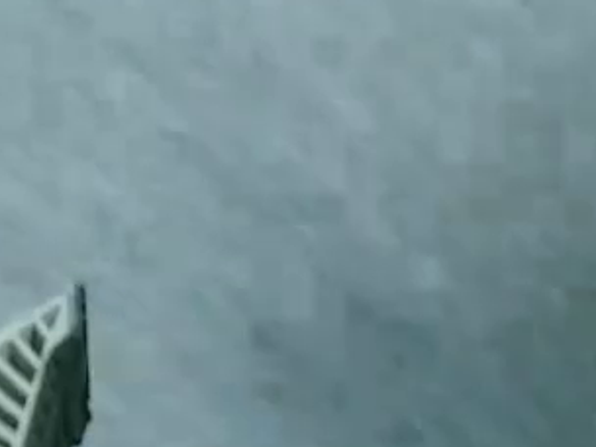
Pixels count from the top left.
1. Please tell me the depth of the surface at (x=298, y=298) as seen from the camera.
About 21.8 cm
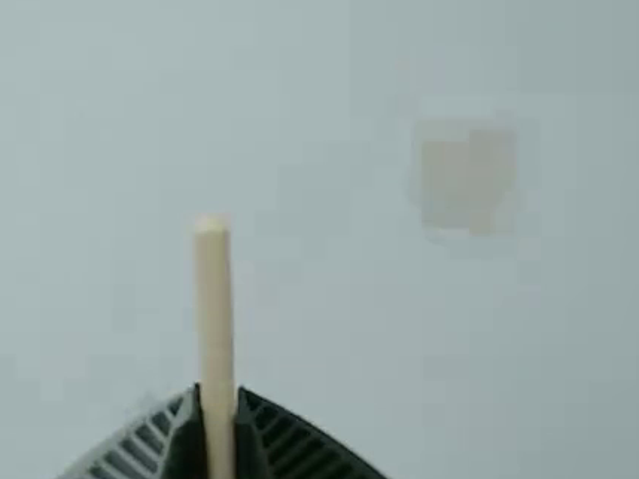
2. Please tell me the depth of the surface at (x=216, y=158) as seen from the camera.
About 33.2 cm
